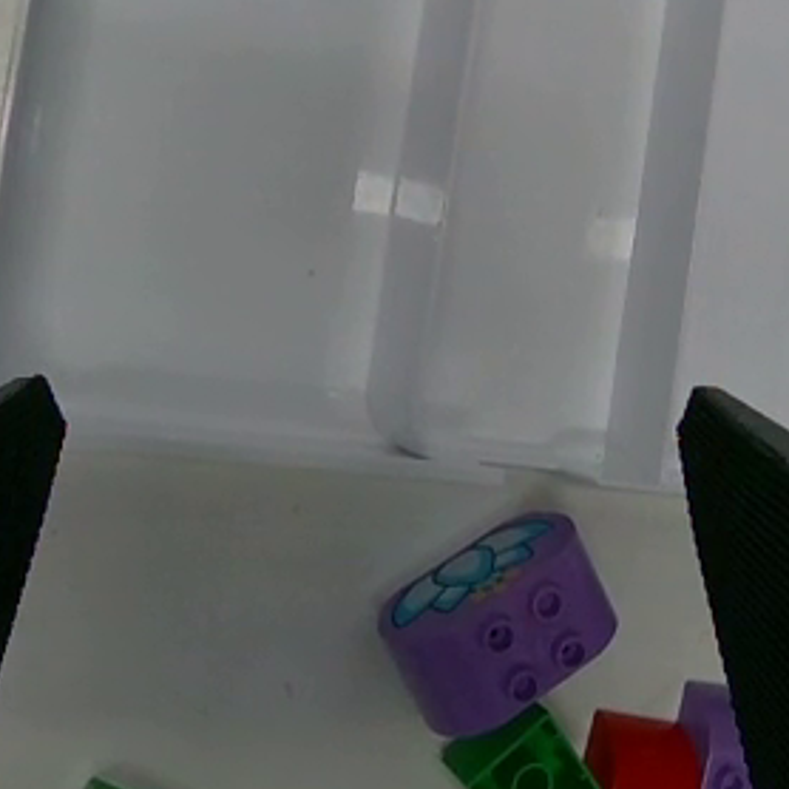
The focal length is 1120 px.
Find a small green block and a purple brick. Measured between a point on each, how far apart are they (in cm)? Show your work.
Small green block: pixel (520, 767), depth ≈ 31.4 cm
Purple brick: pixel (498, 625), depth ≈ 28.8 cm
Difference in the image plane ≈ 5.0 cm
Depth difference = 31.4 - 28.8 = 2.6 cm
Straight-line distance = √(difference in the image plane² + depth difference²) = √(5.0² + 2.6²) = 5.6 cm
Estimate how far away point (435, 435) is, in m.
0.320
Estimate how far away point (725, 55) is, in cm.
35.4
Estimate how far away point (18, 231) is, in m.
0.280
